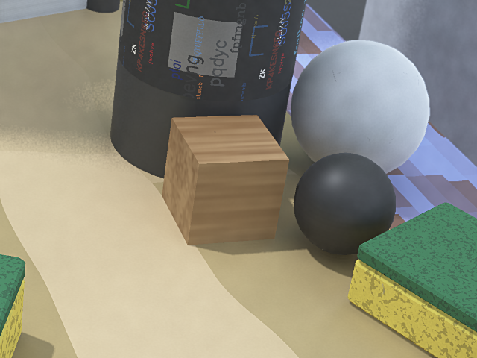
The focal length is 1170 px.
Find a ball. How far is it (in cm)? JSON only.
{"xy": [343, 203], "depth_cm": 43.5}
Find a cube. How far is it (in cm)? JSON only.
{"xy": [223, 179], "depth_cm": 44.0}
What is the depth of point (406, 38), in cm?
110.5
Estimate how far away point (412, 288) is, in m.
0.407
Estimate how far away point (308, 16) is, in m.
0.679
